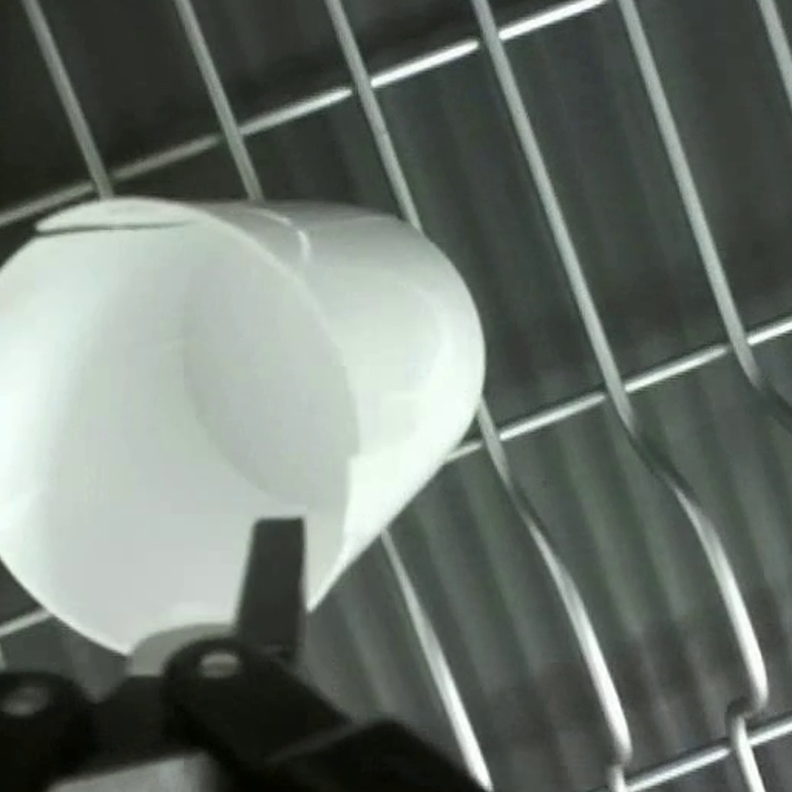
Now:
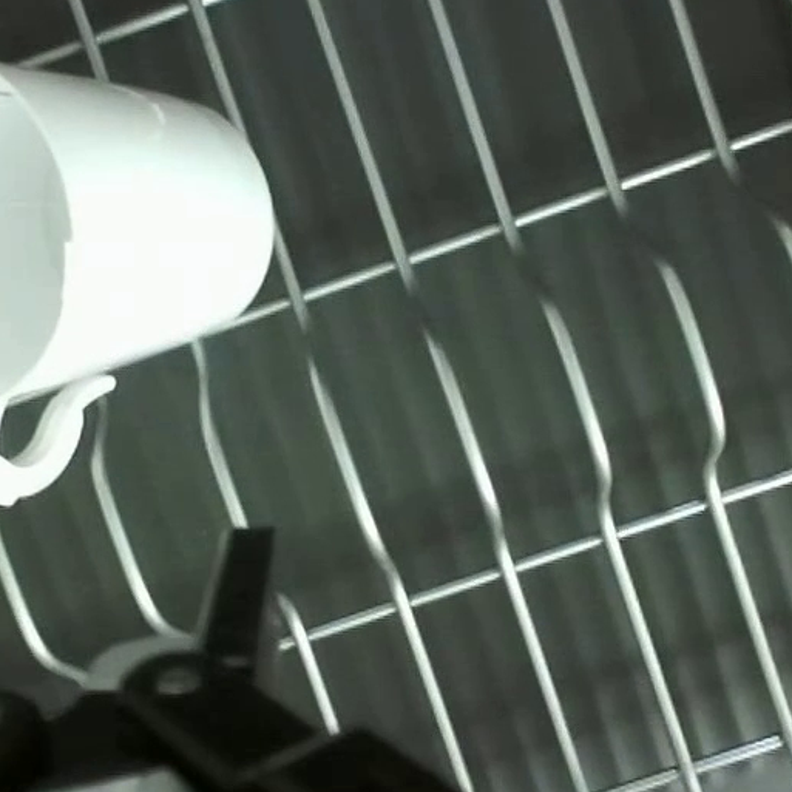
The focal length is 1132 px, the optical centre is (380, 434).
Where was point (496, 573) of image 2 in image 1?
[726, 749]
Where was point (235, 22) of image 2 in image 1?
[401, 107]
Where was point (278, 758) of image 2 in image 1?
on the gripper
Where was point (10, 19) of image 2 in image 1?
[125, 108]
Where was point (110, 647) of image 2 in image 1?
out of view
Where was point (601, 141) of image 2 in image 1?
out of view
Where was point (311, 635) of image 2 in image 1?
out of view
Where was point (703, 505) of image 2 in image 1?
out of view
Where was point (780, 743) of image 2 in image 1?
out of view
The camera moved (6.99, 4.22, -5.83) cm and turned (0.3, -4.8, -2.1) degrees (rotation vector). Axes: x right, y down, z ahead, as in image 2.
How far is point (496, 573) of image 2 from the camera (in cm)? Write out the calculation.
Same point in image 1: (726, 749)
Lens distortion: small
With the camera's turn undone = (726, 749) rotated by (-0.3, 4.8, 2.1) degrees = (821, 779)
Disparity in x = 821 − 496 = 325 px
Pixels from centre = 821 − 380 = 441 px
Depth = (focal length × move right − pixels from centre × move ahead) / disparity = (1132 × 6.99 − 441 × (-5.83)) / 325 = (7912.68 − (-2571.03)) / 325 = 10483.71 / 325 = 32.3 cm
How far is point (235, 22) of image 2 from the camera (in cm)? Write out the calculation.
Same point in image 1: (401, 107)
Lens distortion: small
With the camera's turn undone = (401, 107) rotated by (-0.3, 4.8, 2.1) degrees = (508, 114)
Disparity in x = 508 − 235 = 273 px
Pixels from centre = 508 − 380 = 128 px
Depth = (focal length × move right − pixels from centre × move ahead) / disparity = (1132 × 6.99 − 128 × (-5.83)) / 273 = (7912.68 − (-746.24)) / 273 = 8658.92 / 273 = 31.7 cm
